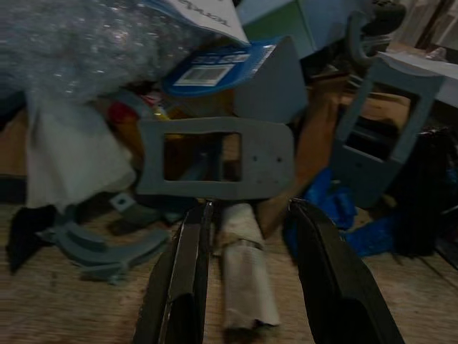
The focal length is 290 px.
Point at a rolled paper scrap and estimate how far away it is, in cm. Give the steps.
Pixel: (243, 266)
Edge pixels: (234, 204), (252, 328)
Apparent span = √((252 − 234)² + (328 − 204)²) = 125 px
True span ≈ 6.6 cm
Depth = focal length × true span / apparent span = 290 × 6.6 / 125 = 15.3 cm
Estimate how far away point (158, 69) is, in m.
0.16
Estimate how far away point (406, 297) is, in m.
0.16
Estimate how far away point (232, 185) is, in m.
0.16
